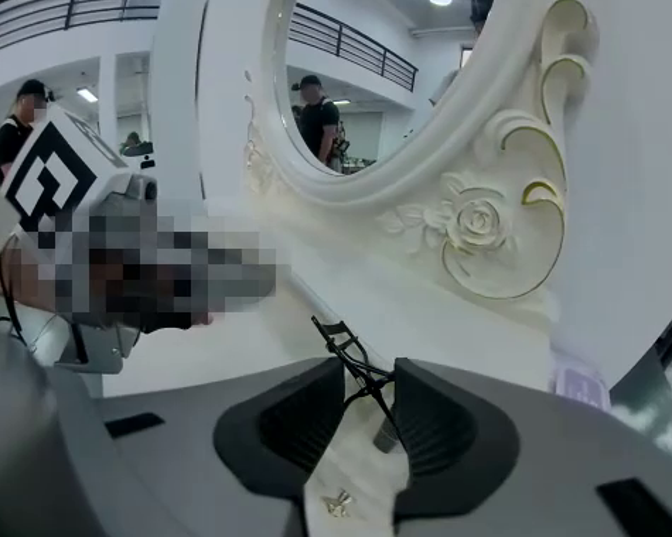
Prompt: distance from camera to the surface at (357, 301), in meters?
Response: It's about 0.225 m away.

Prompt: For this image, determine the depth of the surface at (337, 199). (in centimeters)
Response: Roughly 30.9 cm from the viewpoint.

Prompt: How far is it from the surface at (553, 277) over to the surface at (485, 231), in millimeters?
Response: 83 mm or so.

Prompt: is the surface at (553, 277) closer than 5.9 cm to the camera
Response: no

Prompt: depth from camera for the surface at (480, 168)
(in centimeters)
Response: 16.2 cm or so.

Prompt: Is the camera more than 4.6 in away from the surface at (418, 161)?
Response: yes

